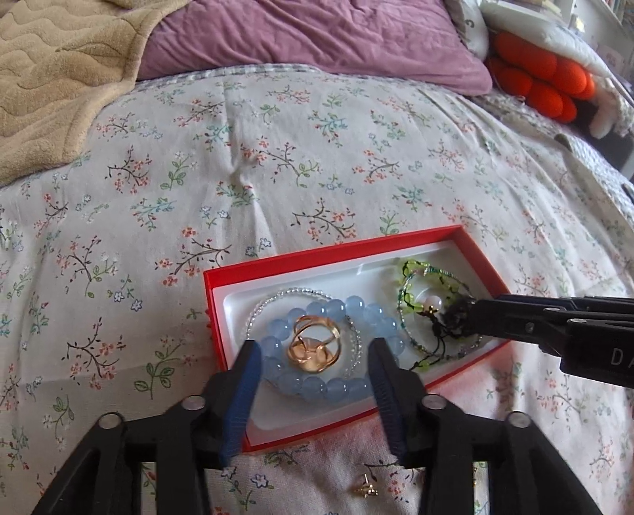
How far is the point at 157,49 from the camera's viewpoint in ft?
1.19

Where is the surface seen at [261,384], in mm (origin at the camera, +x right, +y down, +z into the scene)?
(-29, 60, 137)

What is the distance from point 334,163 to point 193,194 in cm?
14.9

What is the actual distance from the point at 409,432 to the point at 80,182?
1.205ft

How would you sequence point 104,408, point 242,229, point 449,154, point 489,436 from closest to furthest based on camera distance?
1. point 489,436
2. point 104,408
3. point 242,229
4. point 449,154

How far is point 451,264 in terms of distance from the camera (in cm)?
19.4

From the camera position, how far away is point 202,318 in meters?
0.19

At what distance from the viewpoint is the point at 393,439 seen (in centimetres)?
7.2

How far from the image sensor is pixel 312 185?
10.91 inches

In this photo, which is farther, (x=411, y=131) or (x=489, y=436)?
(x=411, y=131)

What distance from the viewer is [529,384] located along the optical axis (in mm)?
181

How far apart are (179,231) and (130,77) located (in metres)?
0.41

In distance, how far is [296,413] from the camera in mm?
130

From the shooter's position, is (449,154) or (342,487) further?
(449,154)

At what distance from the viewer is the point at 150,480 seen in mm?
114

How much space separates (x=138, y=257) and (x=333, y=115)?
0.27 metres

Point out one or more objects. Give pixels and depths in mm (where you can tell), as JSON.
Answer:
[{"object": "red box", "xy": [328, 253], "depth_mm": 173}, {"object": "orange plush", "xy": [543, 79]}, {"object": "purple pillow", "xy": [317, 35], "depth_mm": 409}, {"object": "gold ring", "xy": [314, 349]}, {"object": "green bead bracelet", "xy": [419, 293]}, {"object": "beige blanket", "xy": [59, 79]}]

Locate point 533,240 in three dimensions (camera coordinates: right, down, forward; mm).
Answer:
(264, -31, 278)
